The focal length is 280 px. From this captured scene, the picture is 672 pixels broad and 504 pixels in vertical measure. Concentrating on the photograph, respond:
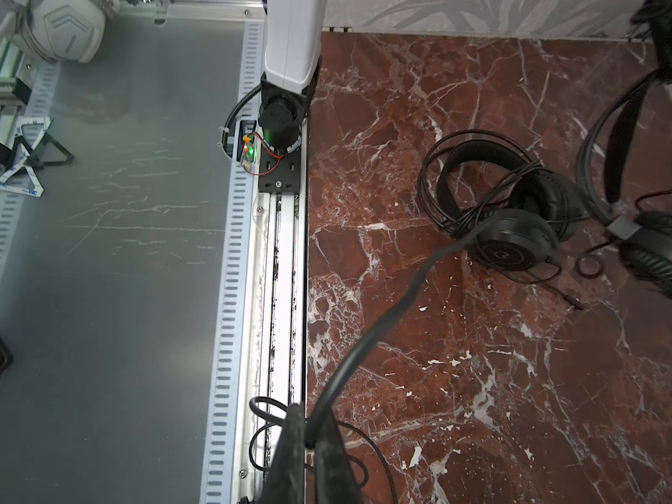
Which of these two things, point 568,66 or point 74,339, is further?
point 568,66

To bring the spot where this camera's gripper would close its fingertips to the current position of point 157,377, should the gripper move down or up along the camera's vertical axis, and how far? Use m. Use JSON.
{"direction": "down", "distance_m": 0.116}

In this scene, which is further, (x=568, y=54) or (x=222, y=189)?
(x=568, y=54)

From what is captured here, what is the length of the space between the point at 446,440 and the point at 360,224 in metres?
0.318

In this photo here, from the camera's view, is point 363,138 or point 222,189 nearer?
point 222,189

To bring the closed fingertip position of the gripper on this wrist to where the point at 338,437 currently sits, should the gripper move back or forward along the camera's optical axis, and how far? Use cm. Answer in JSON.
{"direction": "back", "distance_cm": 1.8}

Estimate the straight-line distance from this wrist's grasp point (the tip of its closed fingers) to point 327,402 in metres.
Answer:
0.011

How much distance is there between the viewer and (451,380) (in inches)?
17.14

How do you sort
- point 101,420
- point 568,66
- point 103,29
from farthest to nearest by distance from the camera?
point 568,66 > point 103,29 > point 101,420

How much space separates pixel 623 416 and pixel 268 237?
57.6 cm

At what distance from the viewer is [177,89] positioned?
19.65 inches

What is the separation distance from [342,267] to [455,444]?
11.04 inches

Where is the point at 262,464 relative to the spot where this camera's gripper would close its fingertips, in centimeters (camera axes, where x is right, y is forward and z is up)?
(-8.9, 27.8, -21.6)

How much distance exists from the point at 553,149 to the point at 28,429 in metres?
0.930

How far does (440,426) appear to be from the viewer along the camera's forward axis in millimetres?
417

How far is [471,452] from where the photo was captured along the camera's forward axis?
0.414 m

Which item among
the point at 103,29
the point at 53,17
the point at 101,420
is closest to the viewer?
the point at 101,420

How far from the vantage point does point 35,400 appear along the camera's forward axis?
348 mm

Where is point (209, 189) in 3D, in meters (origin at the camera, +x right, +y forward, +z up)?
(-0.215, 0.458, 0.098)

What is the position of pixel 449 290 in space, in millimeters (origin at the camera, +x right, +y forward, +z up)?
(175, 470, -56)

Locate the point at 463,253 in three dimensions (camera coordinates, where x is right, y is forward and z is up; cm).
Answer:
(20.5, 49.0, -0.3)

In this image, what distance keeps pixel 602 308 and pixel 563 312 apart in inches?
2.58

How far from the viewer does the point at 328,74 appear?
0.552 meters

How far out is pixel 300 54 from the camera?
308 mm

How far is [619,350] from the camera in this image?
481mm

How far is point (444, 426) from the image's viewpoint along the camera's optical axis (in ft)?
1.372

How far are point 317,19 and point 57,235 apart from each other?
1.581ft
